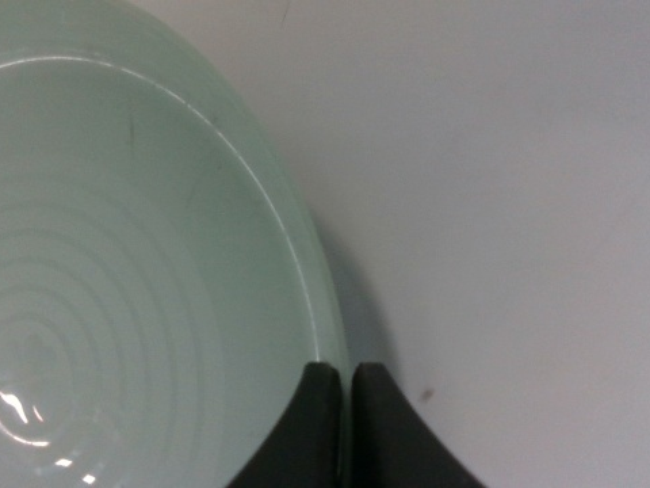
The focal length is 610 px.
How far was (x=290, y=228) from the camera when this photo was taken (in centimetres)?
21.8

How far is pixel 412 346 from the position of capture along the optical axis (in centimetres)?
20.8

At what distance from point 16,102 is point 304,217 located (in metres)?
0.096

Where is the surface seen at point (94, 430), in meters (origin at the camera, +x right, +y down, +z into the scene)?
(-0.064, 0.052, 0.169)

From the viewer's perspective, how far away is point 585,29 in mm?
201

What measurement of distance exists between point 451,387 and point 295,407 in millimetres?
120

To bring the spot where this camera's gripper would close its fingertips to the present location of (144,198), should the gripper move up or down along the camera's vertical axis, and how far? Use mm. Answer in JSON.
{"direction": "up", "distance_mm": 43}

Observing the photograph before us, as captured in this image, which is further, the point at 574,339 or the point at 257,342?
the point at 574,339

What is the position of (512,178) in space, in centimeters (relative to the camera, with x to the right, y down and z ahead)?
(6.1, -2.1, 20.1)

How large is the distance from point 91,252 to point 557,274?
0.462ft

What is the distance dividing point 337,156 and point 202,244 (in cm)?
7.1

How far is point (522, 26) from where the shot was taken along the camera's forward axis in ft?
0.669

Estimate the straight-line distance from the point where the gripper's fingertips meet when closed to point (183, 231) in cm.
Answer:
7.0

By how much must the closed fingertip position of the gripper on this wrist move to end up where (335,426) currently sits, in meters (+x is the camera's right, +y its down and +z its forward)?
(-0.003, -0.003, -0.024)

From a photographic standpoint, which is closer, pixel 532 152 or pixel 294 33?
pixel 532 152

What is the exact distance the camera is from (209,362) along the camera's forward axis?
0.164 metres

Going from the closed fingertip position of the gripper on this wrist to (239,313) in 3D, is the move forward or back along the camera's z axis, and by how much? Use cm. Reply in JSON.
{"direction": "forward", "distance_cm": 4.4}

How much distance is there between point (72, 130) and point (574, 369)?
165 millimetres

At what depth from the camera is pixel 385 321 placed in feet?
0.688

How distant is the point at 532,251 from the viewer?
19.8 centimetres

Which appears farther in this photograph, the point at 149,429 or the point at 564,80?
the point at 564,80

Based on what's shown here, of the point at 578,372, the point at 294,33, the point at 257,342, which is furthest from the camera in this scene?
the point at 294,33

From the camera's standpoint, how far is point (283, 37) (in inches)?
8.71

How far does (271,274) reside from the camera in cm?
16.3

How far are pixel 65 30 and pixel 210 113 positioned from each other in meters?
0.068

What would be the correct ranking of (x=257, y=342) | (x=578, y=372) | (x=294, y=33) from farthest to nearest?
1. (x=294, y=33)
2. (x=578, y=372)
3. (x=257, y=342)

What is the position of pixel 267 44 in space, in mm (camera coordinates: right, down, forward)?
(-21, -73, 223)
